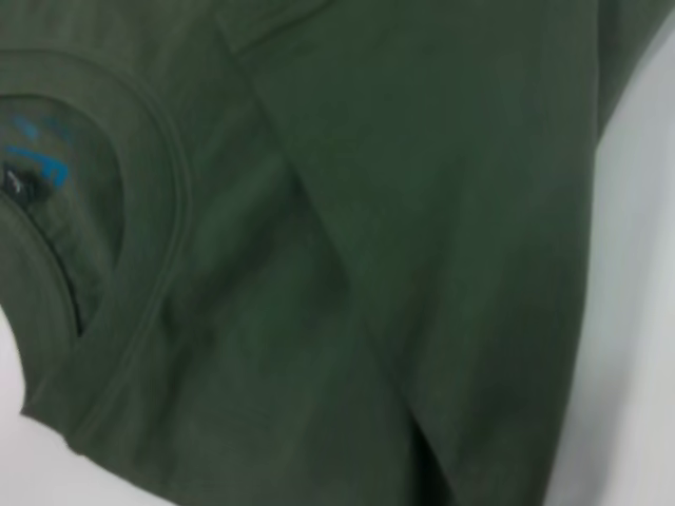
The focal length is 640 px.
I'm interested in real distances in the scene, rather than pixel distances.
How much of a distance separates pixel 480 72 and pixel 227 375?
14.1 centimetres

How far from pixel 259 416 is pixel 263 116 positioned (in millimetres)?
113

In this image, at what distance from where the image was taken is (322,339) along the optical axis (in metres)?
0.225

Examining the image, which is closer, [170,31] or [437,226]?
[437,226]

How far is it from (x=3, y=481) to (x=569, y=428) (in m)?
0.201

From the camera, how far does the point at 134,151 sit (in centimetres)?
25.5

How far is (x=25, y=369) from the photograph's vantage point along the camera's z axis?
24.5 cm

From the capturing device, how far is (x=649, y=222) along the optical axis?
8.24 inches

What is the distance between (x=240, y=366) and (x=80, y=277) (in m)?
0.074

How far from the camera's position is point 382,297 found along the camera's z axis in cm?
22.3

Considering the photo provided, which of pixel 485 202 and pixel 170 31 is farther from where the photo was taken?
pixel 170 31

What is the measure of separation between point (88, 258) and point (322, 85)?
0.112 meters

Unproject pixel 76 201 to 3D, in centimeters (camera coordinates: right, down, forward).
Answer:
(-10.6, -2.1, 25.5)

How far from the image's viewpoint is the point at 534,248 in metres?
0.214

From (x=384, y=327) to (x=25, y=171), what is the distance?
0.161 metres

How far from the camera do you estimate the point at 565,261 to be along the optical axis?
21.3 centimetres

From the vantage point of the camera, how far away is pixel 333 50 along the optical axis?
0.806 ft

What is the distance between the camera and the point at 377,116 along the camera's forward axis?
0.237 metres

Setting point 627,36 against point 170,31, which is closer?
point 627,36

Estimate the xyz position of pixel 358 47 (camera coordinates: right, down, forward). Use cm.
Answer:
(0.5, -7.8, 24.3)

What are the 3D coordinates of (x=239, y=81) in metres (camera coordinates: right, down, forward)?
(-0.041, -0.069, 0.254)
